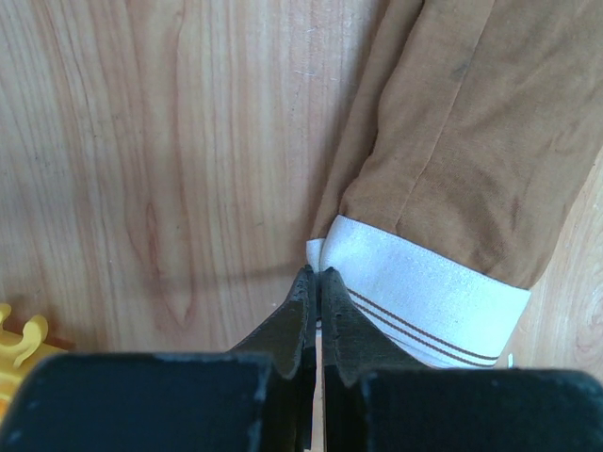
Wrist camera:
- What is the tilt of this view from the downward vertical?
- 17°.
